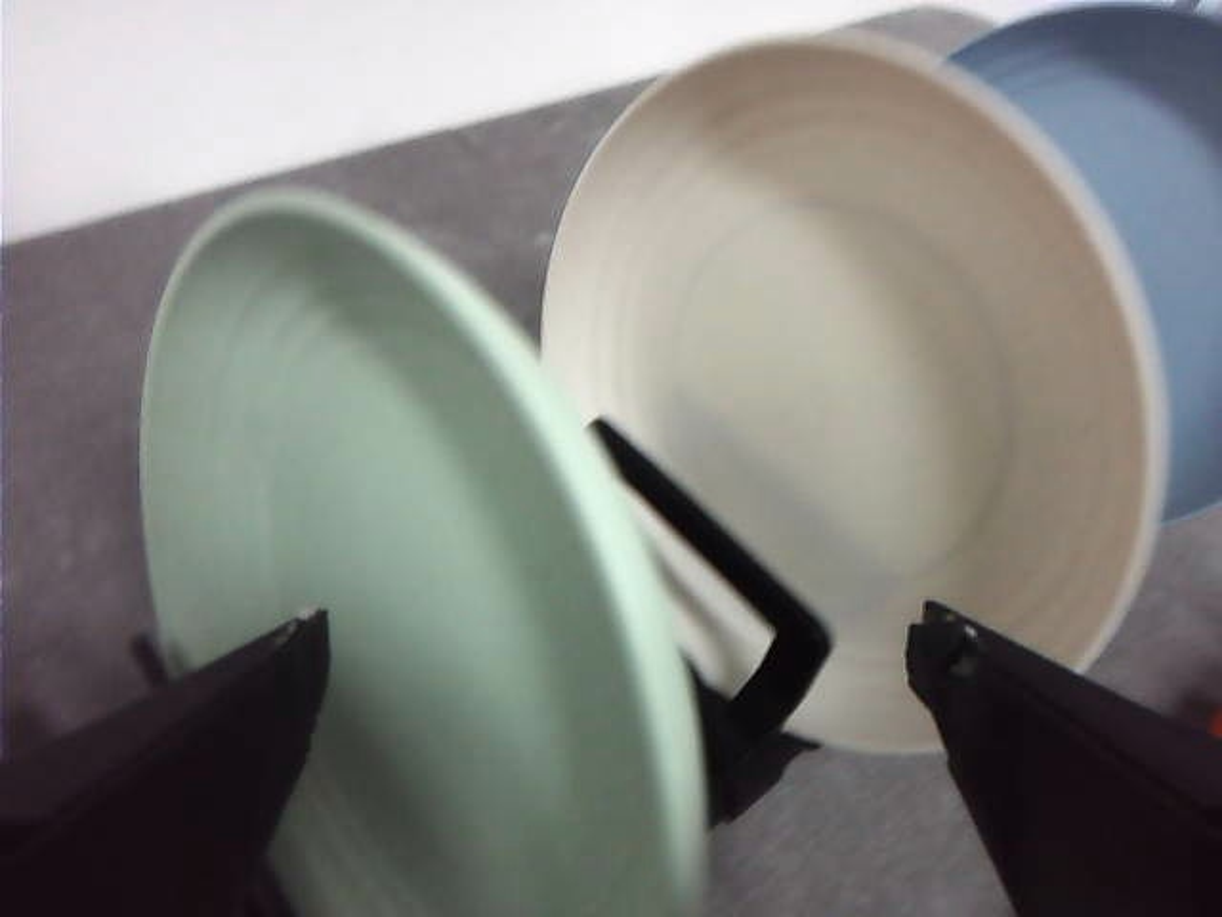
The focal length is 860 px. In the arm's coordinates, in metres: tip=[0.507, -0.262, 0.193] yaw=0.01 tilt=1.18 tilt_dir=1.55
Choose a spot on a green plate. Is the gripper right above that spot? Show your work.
Green plate: pixel (382, 556)
Where the gripper would land: (619, 676)
Error right in the picture ≈ -0.054 m
Error up in the picture ≈ 0.059 m
Picture right, in the arm's axes = (cos(yaw), sin(yaw)) = (cos(0.01), sin(0.01)) = (1.000, 0.010)
Picture up, in the arm's axes = (-sin(yaw), cos(yaw)) = (-0.010, 1.000)
Move = error right × picture right + error up × picture up = -0.054 × (1.000, 0.010) + 0.059 × (-0.010, 1.000) = (-0.055, 0.058) m
New position = tip + move = (0.507, -0.262) + (-0.055, 0.058) = (0.452, -0.204) m
Distance to move = √((-0.055)² + 0.058²) = 0.080 m
Lined up (within 0.02 m)? 0.080 ≥ 0.02, so no
